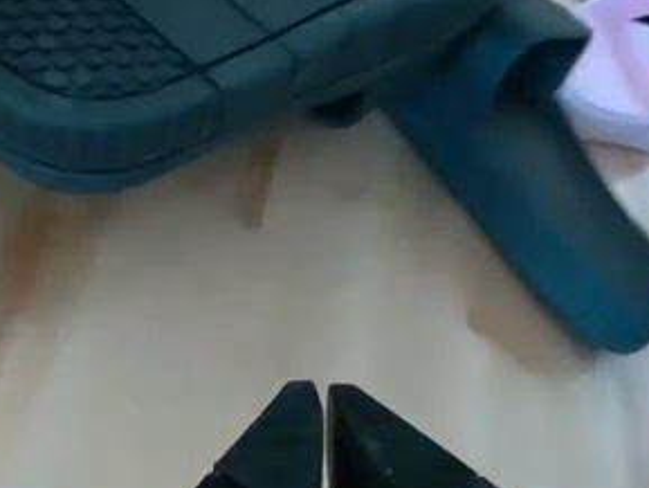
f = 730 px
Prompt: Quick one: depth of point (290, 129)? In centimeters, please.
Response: 26.8 centimeters.

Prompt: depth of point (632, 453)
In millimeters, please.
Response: 297 millimeters.

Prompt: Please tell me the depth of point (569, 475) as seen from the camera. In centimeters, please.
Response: 26.4 centimeters.

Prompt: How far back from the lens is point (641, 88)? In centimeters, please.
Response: 46.1 centimeters.

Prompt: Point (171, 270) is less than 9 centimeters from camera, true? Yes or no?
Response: No.

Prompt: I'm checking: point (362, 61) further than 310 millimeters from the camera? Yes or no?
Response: No.

